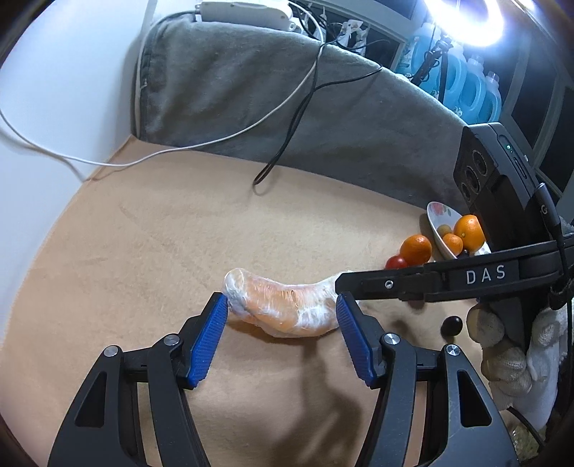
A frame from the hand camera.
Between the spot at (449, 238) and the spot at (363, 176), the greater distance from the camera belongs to the spot at (363, 176).
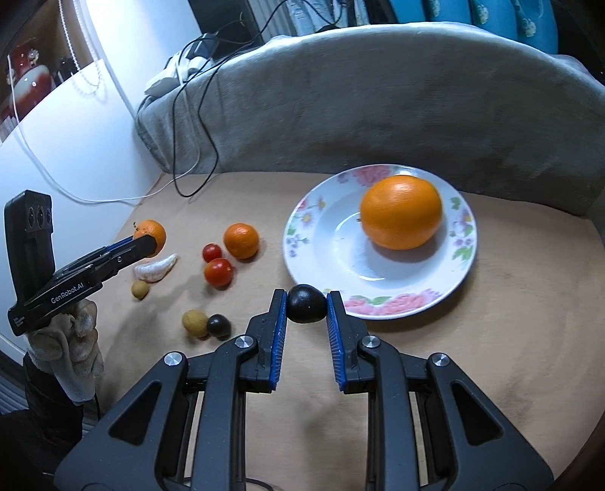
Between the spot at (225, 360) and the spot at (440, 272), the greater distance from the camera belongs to the spot at (440, 272).
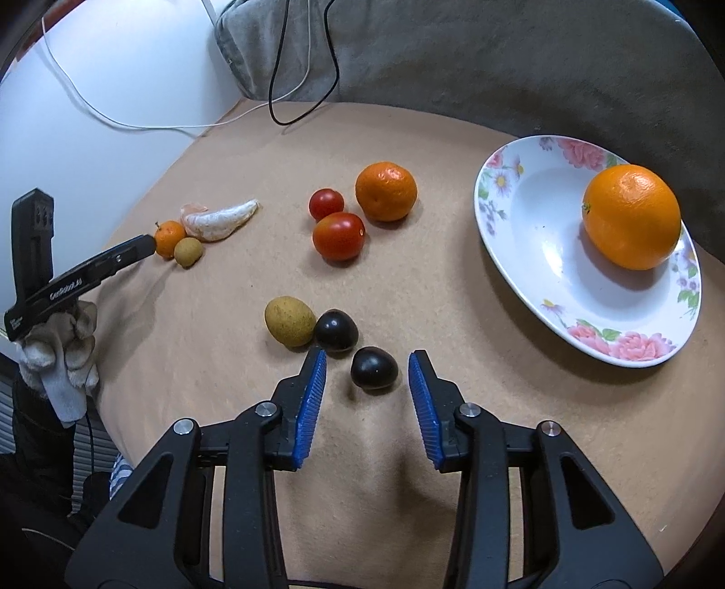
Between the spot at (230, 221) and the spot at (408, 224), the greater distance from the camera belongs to the spot at (230, 221).
